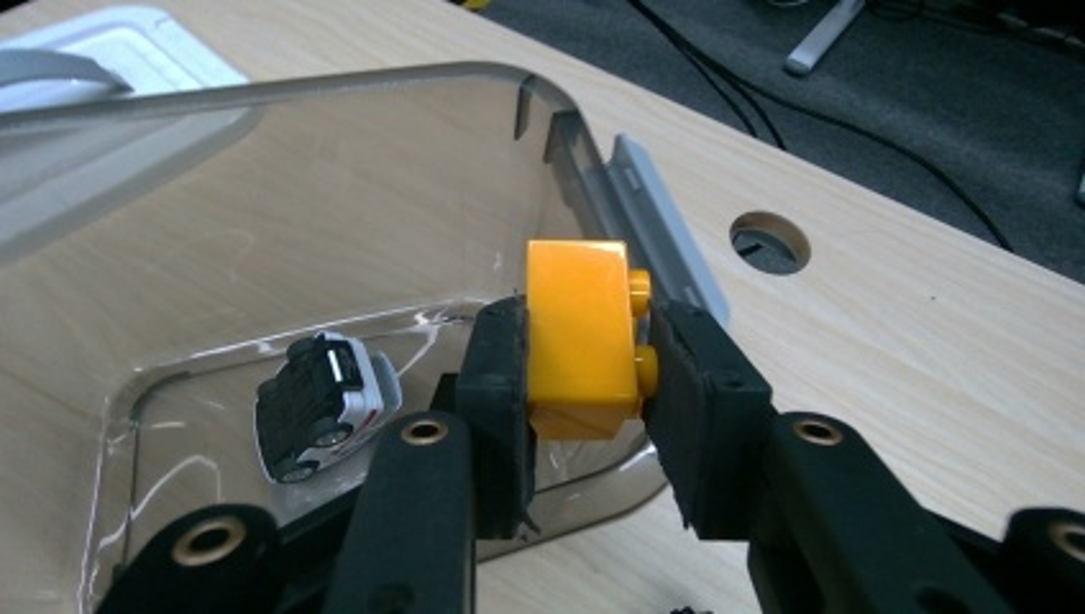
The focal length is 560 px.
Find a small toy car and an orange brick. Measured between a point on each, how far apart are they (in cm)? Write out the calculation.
Small toy car: at (318, 400), depth ≈ 21.1 cm
Orange brick: at (582, 341), depth ≈ 9.8 cm
Gap across the image ≈ 9.7 cm
Depth gap = 21.1 - 9.8 = 11.3 cm
Total distance = √(gap across the image² + depth gap²) = √(9.7² + 11.3²) = 14.9 cm
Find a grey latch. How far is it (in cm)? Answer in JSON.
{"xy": [658, 211], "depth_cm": 18.3}
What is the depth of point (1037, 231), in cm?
126.4
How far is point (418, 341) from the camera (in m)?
0.28
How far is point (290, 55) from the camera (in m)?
0.40
